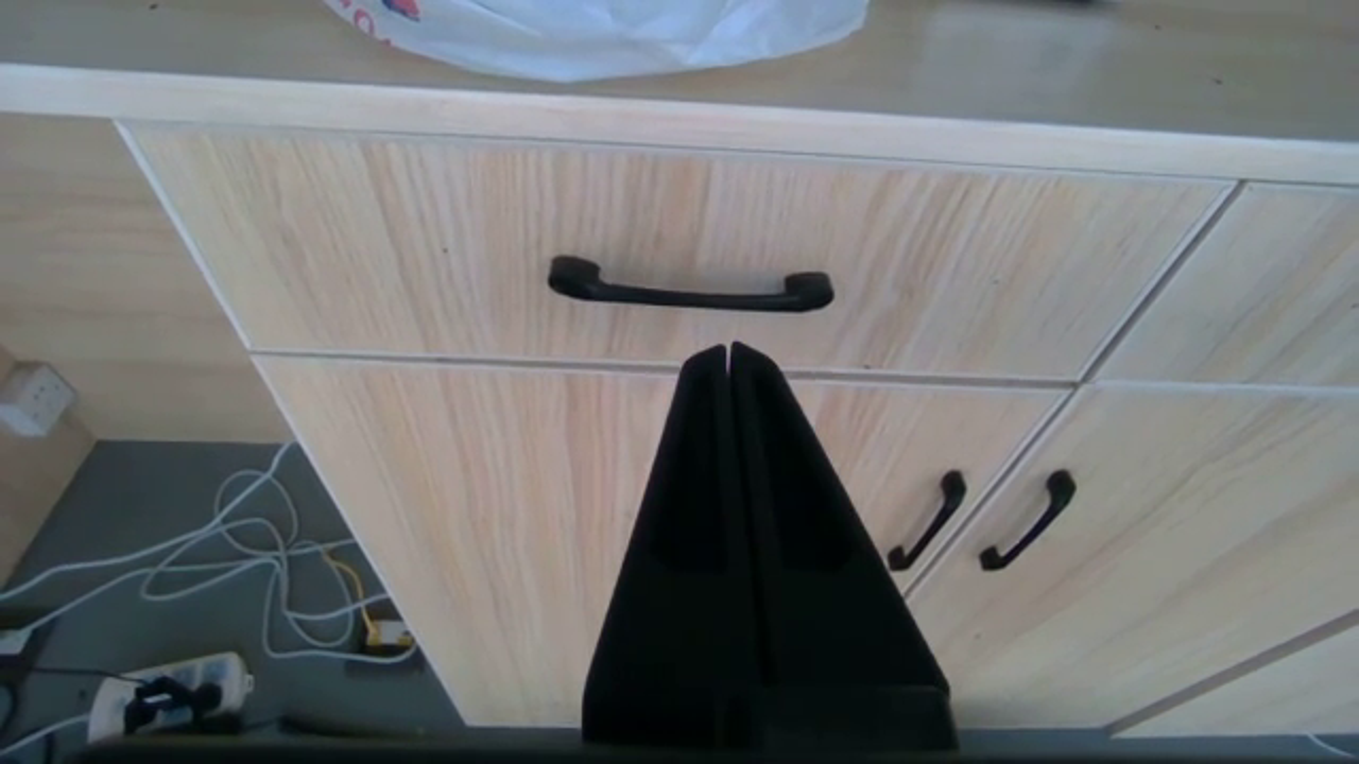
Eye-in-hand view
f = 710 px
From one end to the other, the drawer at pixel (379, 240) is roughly 38.1 cm.
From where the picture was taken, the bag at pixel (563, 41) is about 23.0 cm away.
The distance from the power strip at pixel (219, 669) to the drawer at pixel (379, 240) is 98.9 cm.
